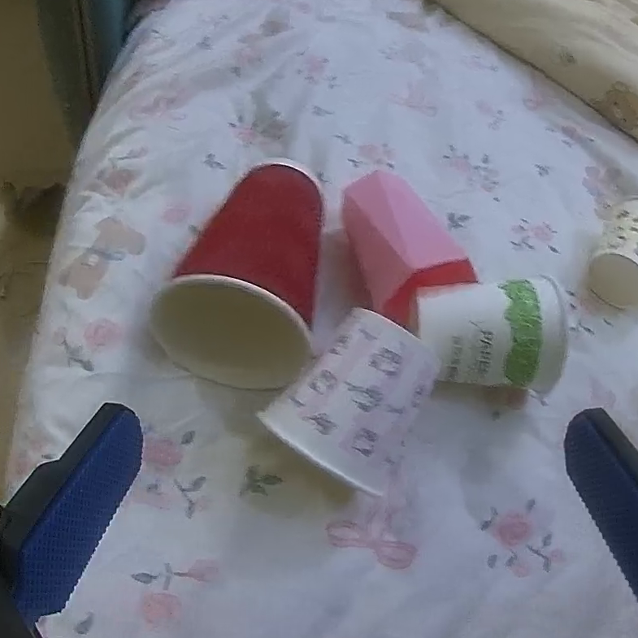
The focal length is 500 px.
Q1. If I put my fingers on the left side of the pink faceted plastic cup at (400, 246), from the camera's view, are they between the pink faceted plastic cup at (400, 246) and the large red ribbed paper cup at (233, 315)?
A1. Yes

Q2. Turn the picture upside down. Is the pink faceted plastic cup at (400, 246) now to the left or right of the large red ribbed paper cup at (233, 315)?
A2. Left

